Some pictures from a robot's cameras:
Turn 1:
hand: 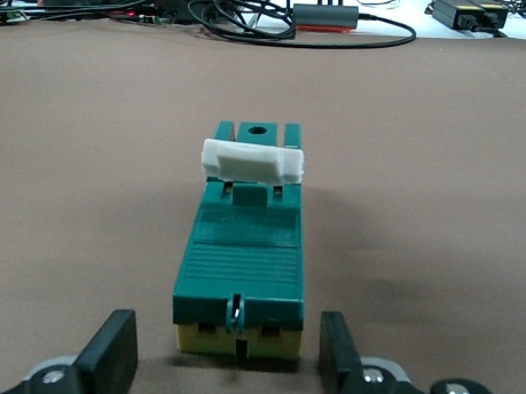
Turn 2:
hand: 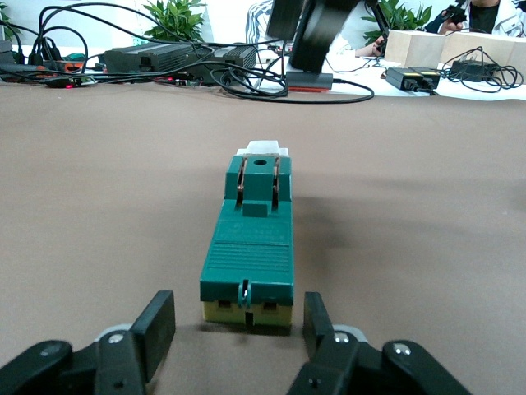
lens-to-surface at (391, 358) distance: 4.0 in
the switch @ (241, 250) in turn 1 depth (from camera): 6.4 in
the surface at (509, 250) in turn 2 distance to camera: 8.2 in
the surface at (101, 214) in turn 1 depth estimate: 9.1 in
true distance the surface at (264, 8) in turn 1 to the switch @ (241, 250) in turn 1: 21.2 in
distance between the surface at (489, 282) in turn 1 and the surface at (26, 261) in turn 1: 8.1 in
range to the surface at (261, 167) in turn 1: 6.4 in
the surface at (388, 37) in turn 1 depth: 22.6 in
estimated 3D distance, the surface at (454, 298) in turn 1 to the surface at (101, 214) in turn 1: 6.8 in
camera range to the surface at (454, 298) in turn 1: 7.3 in
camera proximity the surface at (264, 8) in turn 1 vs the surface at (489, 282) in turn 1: the surface at (489, 282) in turn 1
